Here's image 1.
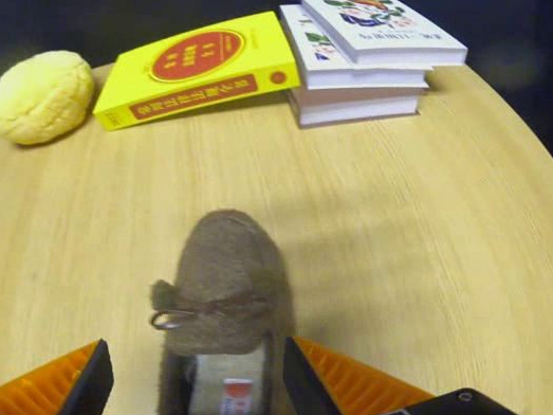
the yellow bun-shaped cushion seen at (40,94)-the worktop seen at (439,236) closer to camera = the worktop
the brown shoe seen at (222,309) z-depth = 18.6 centimeters
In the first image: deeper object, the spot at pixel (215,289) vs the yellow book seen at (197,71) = the yellow book seen at (197,71)
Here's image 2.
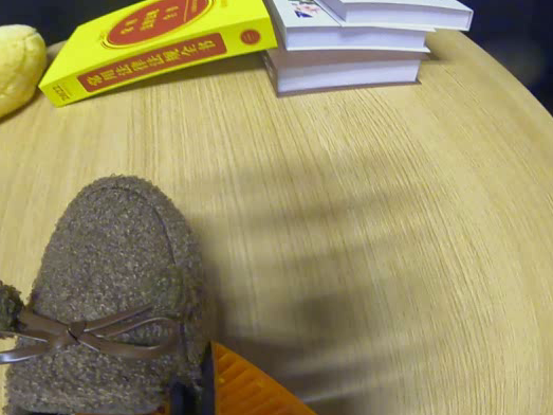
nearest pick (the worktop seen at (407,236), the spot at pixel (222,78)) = the worktop seen at (407,236)
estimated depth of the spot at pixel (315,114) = 28.7 centimeters
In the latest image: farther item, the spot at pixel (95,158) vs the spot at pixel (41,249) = the spot at pixel (95,158)
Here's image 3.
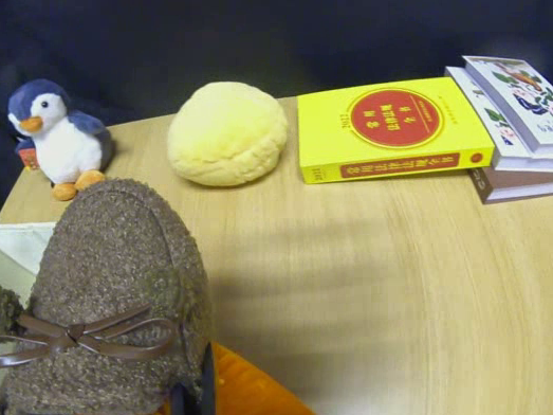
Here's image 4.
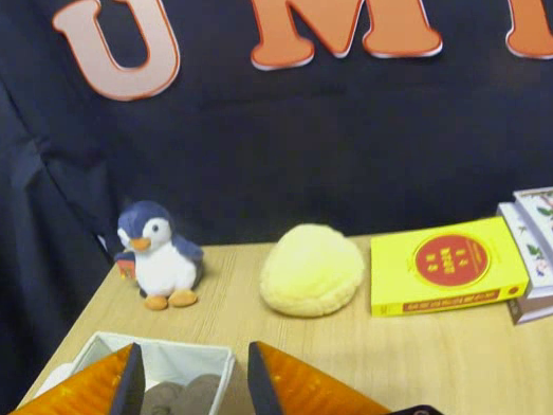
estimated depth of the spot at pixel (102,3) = 55.2 centimeters
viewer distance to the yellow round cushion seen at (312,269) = 49.6 centimeters
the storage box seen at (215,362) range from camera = 33.9 centimeters
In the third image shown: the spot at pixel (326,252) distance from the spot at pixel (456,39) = 52.1 centimeters
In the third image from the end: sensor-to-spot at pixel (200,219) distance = 23.1 centimeters
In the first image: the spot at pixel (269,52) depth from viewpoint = 36.0 centimeters
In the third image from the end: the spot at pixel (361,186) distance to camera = 24.1 centimeters
